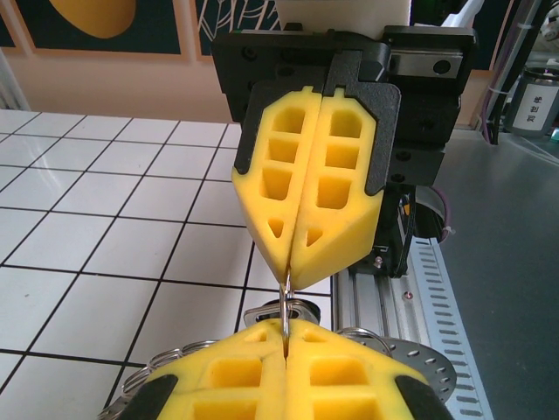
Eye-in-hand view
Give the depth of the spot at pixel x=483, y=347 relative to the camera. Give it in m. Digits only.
0.346
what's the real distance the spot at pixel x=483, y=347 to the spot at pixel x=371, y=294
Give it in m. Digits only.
0.120
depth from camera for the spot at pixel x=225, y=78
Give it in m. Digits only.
0.147
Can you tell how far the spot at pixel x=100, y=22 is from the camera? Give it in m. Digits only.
0.661
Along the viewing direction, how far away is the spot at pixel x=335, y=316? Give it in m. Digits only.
0.371
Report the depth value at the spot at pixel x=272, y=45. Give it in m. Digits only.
0.131
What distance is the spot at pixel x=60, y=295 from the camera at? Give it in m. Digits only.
0.386
